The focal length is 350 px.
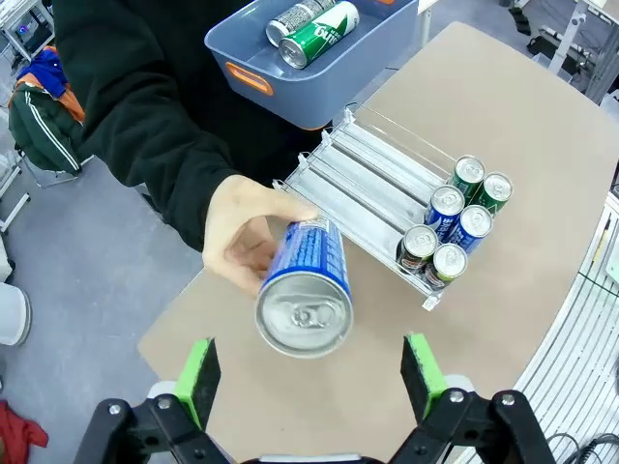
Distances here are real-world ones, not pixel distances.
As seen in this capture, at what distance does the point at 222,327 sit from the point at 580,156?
883mm

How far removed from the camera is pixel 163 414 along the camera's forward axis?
3.48 inches

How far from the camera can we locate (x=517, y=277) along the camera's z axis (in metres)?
0.575

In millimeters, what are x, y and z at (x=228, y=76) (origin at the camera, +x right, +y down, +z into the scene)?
(-113, -216, 435)

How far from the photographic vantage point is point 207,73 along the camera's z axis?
49.9cm

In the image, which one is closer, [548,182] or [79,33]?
[79,33]

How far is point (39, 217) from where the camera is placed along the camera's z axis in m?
1.919

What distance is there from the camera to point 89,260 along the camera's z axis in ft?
5.705

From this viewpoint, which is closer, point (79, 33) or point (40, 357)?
point (79, 33)

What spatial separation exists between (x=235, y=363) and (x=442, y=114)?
0.677 m

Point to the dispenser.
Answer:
(360,183)

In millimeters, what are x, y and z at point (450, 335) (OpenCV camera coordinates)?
(245, 178, 561)

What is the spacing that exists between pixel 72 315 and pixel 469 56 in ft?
7.193

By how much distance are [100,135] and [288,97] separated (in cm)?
25.4

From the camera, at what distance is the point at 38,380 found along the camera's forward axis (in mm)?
1497

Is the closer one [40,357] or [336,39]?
[336,39]

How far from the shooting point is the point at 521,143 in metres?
0.666

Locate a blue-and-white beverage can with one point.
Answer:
[305,284]

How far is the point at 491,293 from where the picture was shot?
57.4 centimetres
